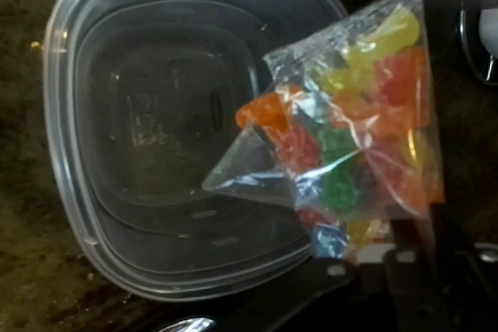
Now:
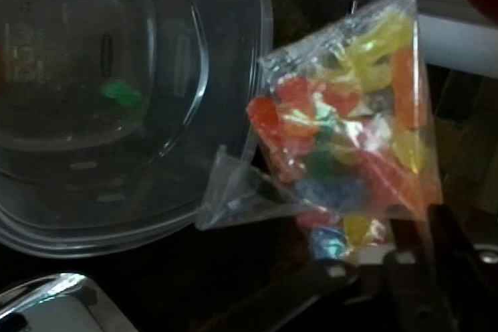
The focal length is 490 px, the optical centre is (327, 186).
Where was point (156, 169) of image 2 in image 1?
[268, 210]
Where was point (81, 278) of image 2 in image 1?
[210, 322]
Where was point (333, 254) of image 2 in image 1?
moved
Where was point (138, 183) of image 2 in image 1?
[252, 225]
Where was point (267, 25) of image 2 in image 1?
hidden
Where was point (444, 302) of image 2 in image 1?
on the gripper
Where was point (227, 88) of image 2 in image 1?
hidden
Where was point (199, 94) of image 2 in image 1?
hidden
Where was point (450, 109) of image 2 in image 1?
out of view
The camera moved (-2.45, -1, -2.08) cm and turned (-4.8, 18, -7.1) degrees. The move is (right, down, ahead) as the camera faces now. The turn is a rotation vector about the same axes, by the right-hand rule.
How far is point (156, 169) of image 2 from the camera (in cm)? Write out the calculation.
Match in image 1: (268, 210)
Lens distortion: small
Corrected for the turn = (268, 210) rotated by (4.8, -18, 7.1) degrees = (100, 151)
Disparity in x = 100 - 156 = -56 px
Pixels from centre = 100 - 327 = -227 px
Depth = (focal length * move right - pixels from centre * move ahead) / disparity = (490 * (-2.45) - (-227) * (-2.08)) / (-56) = (-1200.5 - 472.16) / (-56) = -1672.66 / (-56) = 29.9 cm
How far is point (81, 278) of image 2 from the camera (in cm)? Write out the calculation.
Match in image 1: (210, 322)
Lens distortion: small
Corrected for the turn = (210, 322) rotated by (4.8, -18, 7.1) degrees = (16, 267)
Disparity in x = 16 - 81 = -65 px
Pixels from centre = 16 - 327 = -311 px
Depth = (focal length * move right - pixels from centre * move ahead) / disparity = (490 * (-2.45) - (-311) * (-2.08)) / (-65) = (-1200.5 - 646.88) / (-65) = -1847.38 / (-65) = 28.4 cm
